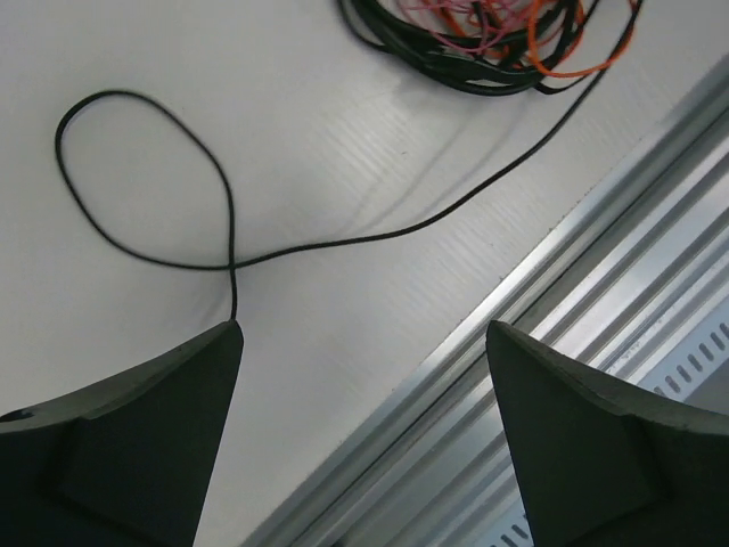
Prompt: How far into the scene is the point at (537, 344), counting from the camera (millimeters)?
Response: about 119 mm

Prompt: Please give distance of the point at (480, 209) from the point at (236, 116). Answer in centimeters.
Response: about 15.4 cm

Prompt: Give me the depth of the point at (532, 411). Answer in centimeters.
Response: about 10.9 cm

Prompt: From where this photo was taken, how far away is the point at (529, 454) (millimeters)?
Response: about 112 mm

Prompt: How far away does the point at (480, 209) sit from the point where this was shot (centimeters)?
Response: about 27.8 cm

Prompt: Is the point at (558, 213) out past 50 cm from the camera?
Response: no

